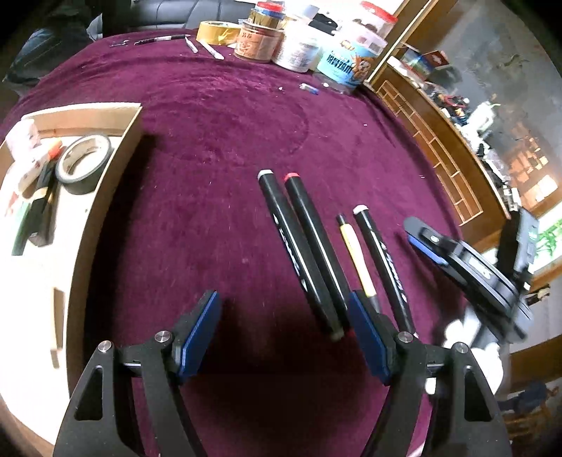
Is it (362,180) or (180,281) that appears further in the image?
(362,180)

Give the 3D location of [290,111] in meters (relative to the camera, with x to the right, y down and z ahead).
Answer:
(0.012, -0.174, 0.262)

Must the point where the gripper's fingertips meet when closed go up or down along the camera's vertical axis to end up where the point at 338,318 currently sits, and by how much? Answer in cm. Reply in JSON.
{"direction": "down", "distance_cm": 2.6}

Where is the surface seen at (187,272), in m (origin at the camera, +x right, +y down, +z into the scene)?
(-0.062, 0.024, 0.132)

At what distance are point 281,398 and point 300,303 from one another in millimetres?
72

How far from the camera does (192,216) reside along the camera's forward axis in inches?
5.90

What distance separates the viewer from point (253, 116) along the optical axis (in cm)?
22.8

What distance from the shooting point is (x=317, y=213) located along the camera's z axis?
0.583ft

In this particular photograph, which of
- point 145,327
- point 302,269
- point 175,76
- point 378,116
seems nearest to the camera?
point 145,327

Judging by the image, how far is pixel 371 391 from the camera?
138 millimetres

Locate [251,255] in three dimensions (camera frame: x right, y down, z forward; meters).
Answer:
(-0.022, 0.013, 0.155)

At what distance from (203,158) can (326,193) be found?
0.125 metres

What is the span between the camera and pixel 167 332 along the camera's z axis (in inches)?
2.86

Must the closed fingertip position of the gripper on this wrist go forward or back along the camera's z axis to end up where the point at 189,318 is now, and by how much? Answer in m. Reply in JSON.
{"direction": "back", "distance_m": 0.046}

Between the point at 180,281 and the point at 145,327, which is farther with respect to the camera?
the point at 180,281

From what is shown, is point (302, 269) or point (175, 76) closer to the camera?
point (302, 269)

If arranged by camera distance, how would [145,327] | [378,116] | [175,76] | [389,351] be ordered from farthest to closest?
[378,116] → [175,76] → [145,327] → [389,351]

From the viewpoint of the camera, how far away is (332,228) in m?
0.195

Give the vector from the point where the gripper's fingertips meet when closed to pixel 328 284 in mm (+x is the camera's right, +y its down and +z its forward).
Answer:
(36, 1, 30)

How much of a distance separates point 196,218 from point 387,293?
0.593 ft

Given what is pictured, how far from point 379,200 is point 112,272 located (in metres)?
0.280

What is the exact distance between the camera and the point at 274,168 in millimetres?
201

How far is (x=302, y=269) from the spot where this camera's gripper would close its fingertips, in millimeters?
33

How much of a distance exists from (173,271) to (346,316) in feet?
0.422

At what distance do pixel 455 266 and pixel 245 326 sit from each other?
6.72 inches

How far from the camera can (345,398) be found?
5.08 inches

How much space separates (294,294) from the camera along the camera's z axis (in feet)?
0.507
